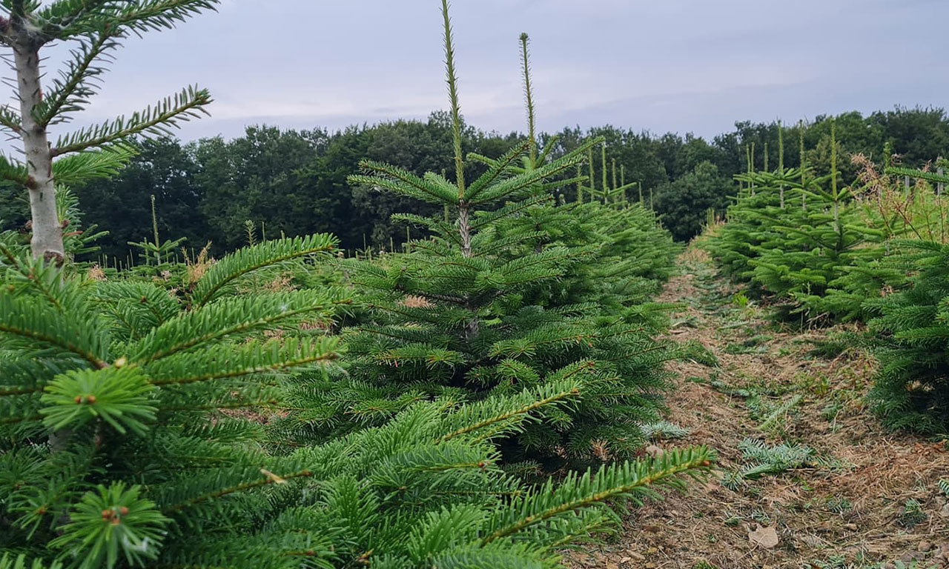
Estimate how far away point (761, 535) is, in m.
3.19
